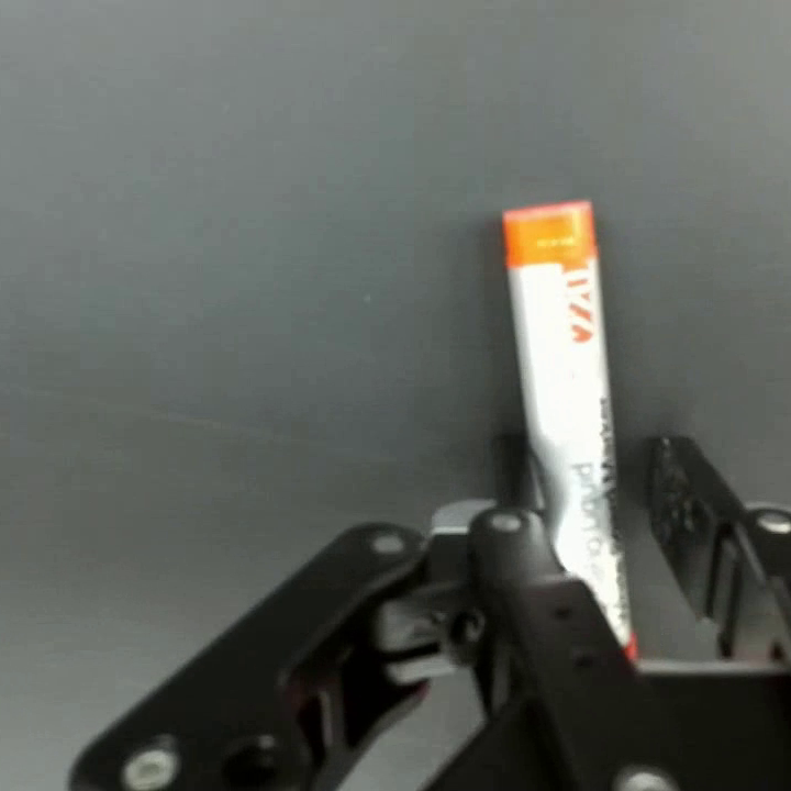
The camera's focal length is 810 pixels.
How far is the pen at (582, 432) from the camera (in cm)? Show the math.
Actual span ~ 1.6 cm
Edge pixels: (529, 439), (613, 429)
Span in pixels = sqrt((613 - 529)**2 + (439 - 429)**2) = 85 px
Depth = focal length * actual span / span in pixels = 810 * 1.6 / 85 = 15.2 cm
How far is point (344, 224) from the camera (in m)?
0.157
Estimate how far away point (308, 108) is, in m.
0.151
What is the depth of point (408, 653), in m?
0.119
